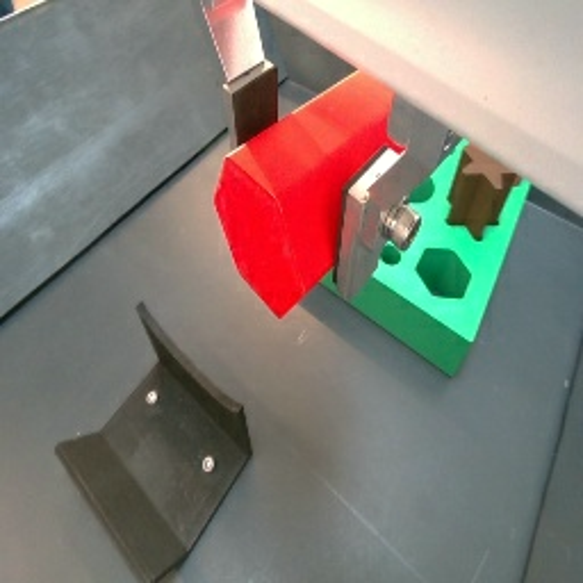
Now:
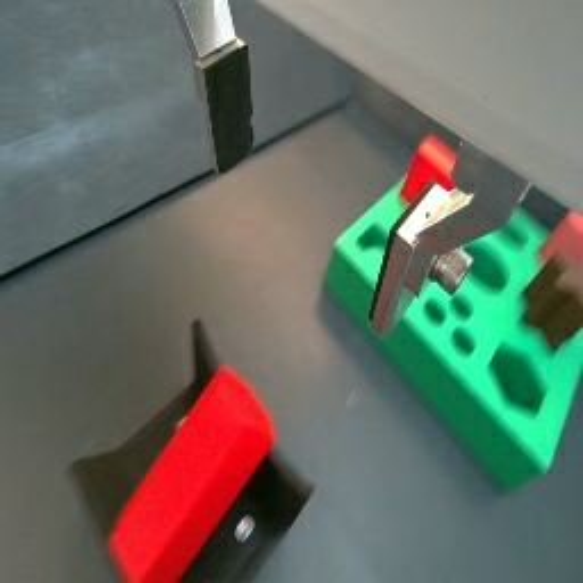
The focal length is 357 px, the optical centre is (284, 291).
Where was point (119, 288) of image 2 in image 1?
[92, 305]
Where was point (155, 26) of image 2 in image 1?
[90, 75]
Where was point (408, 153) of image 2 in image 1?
hidden
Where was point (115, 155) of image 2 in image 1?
[73, 196]
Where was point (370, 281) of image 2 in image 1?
hidden
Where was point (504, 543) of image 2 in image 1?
[449, 420]
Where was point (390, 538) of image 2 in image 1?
[342, 442]
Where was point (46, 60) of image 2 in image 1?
[0, 135]
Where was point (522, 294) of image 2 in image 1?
[444, 200]
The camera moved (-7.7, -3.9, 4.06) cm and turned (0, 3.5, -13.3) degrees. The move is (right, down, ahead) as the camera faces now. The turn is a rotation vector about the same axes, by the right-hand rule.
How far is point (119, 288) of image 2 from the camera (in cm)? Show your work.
Match in image 1: (92, 305)
Lens distortion: small
Without the rotation = (92, 305) rotated by (0, -3.5, 13.3) degrees = (65, 257)
Shift in x = 65 - 119 = -54 px
Pixels from centre = 65 - 284 = -219 px
Depth = (focal length * move right - pixels from centre * move ahead) / shift = (357 * (-7.7) - (-219) * 4.06) / (-54) = (-2748.9 - (-889.14)) / (-54) = -1859.76 / (-54) = 34.4 cm
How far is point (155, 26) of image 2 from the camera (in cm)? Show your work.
Match in image 1: (90, 75)
Lens distortion: small, but non-square pixels can throw off triangulation
Estimated depth ≈ 39.7 cm
